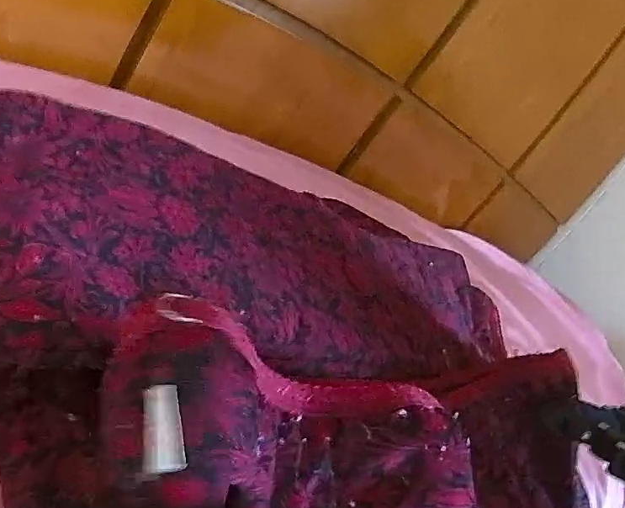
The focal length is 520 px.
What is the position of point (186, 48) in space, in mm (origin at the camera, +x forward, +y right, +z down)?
(565, -130, -244)

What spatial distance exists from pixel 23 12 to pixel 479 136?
0.739m

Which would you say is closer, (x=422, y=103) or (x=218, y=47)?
(x=218, y=47)

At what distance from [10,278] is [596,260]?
4.598 ft

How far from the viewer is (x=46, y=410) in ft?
0.535

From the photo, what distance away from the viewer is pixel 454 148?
893 mm

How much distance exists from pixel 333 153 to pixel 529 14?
41.7 centimetres

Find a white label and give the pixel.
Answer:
(164, 441)

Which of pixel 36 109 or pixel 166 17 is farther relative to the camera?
pixel 166 17

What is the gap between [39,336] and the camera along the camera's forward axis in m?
0.169

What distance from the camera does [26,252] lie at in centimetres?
18.8

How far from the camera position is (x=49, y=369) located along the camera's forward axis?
17.1 centimetres

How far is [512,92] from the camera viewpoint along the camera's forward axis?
0.850m

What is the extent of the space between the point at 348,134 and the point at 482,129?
0.920 ft

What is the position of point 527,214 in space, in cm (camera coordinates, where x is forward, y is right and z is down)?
(114.9, 50.4, -11.3)

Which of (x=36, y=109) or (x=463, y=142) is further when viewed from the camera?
(x=463, y=142)

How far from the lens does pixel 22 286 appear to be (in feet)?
0.581

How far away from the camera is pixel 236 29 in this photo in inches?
22.75
